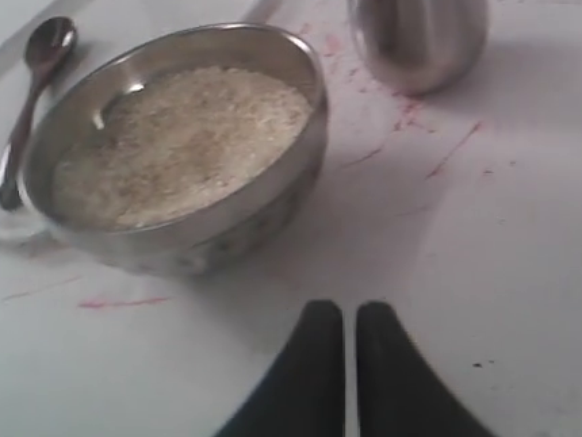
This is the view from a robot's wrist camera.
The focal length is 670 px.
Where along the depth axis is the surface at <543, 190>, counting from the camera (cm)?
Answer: 31.6 centimeters
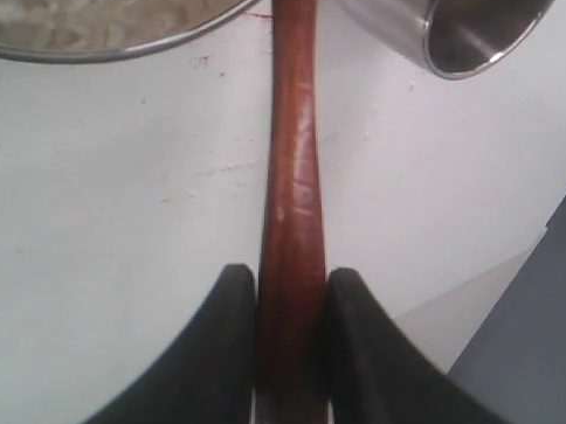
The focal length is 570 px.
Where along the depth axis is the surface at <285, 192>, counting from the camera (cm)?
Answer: 10.9 centimeters
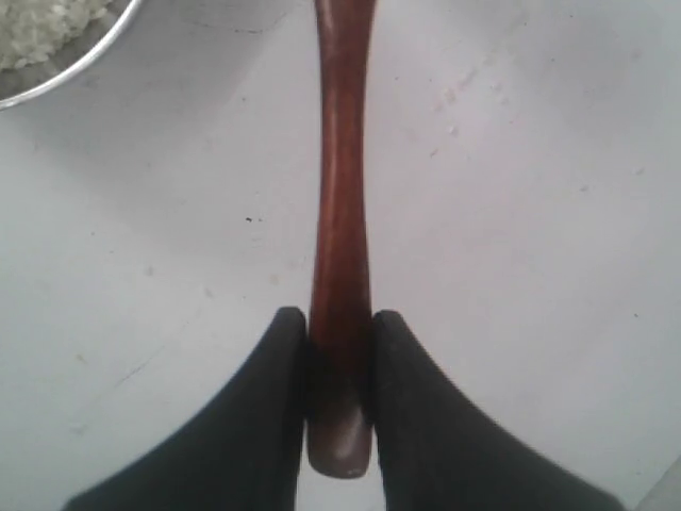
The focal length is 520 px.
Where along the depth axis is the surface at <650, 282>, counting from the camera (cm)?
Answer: 33.4 centimeters
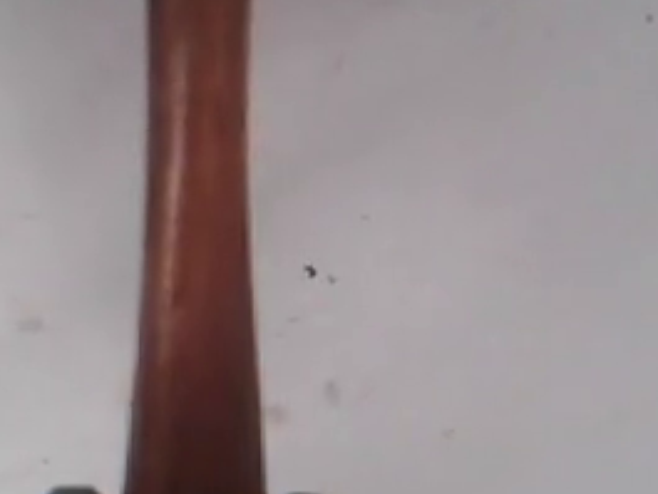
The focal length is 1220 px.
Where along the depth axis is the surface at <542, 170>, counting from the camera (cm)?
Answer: 23.6 centimeters
